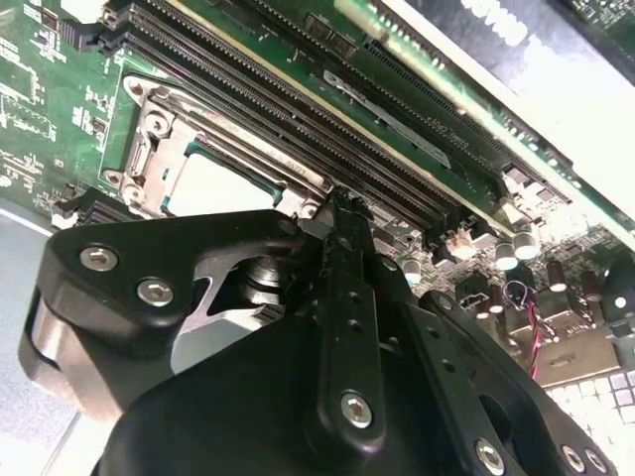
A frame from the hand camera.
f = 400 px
Input: How much is the distance from the cpu at 213,182 to the spot at 40,227?
Output: 4.9 in
Input: What is the distance between the camera and the cpu at 213,182?
Output: 6.4 in
Input: Tell me the distance from the camera to the spot at 29,85.
Output: 6.1 in
Input: Measure how far the spot at 506,314 and the cover at 160,130 are from each other.
Output: 7.0 in
Input: What's the range from the camera to the spot at 40,227?
Output: 8.5 in
Input: What's the distance to the spot at 202,137 from the camera position?
Output: 6.0 in
Input: Which is nearer in depth, the cover at 160,130 or the spot at 508,371?
Output: the spot at 508,371
Input: What distance is the spot at 268,235 from the camera at?
Output: 4.3 in
